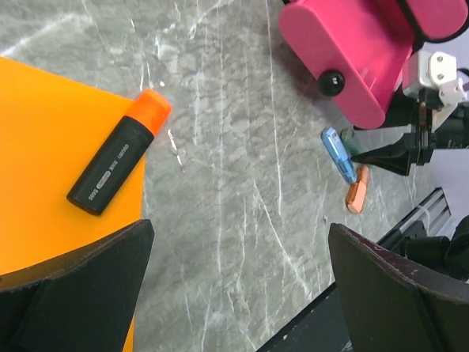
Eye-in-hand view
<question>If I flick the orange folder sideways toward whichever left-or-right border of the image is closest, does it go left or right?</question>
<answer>Left.</answer>
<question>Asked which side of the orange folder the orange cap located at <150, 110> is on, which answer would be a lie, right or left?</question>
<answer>Left.</answer>
